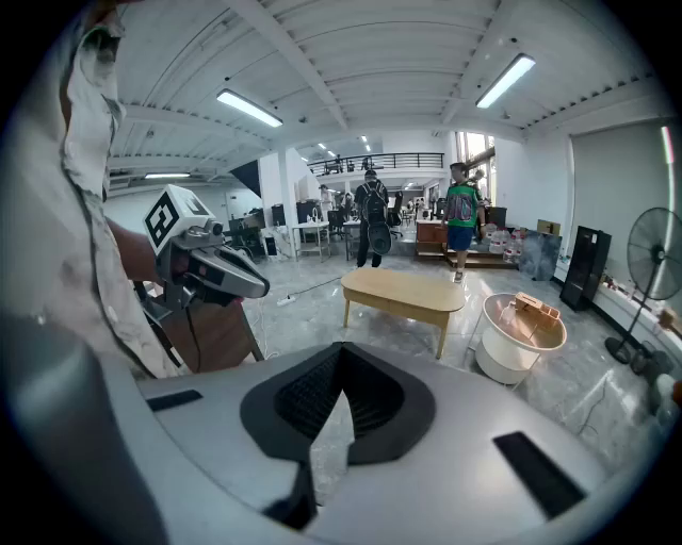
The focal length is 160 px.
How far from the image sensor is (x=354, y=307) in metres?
1.89

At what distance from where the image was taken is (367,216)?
2.42 meters

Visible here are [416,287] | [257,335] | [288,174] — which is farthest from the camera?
[288,174]

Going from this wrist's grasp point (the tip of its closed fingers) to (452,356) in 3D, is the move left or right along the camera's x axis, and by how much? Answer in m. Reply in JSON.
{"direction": "right", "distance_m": 0.900}

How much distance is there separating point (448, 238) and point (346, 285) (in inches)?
77.78

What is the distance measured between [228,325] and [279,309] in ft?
3.48

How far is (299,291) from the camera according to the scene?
7.763 ft

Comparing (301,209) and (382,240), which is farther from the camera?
(301,209)

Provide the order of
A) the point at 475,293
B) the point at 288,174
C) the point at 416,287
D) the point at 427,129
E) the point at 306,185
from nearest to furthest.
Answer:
the point at 416,287
the point at 475,293
the point at 427,129
the point at 288,174
the point at 306,185

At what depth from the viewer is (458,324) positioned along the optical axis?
1405 mm

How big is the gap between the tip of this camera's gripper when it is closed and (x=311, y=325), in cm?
165.9

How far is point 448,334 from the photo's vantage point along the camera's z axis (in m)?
1.30

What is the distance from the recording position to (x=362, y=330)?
1.51m

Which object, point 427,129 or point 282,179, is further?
point 282,179

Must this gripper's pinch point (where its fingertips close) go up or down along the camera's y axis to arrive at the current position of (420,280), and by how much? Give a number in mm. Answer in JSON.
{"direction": "down", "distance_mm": 69}

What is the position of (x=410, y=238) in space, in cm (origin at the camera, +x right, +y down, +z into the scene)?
(167.2, -69.0, 380.2)

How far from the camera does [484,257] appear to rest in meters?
2.76

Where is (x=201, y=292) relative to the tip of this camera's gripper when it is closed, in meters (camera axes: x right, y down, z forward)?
(-0.203, -0.015, 0.087)

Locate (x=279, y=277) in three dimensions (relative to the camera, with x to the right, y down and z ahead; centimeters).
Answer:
(-119.5, 19.9, 290.9)

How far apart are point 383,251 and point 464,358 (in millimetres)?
1729

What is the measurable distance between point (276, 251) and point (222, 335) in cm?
308.6

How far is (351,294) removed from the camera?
135.5 centimetres

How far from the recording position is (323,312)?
1.84 meters

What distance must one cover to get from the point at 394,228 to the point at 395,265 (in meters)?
1.67

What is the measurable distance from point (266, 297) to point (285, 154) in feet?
10.99

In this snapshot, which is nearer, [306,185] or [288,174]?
[288,174]

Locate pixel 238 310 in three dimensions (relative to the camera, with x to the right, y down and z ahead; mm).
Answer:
(-713, 296, 962)
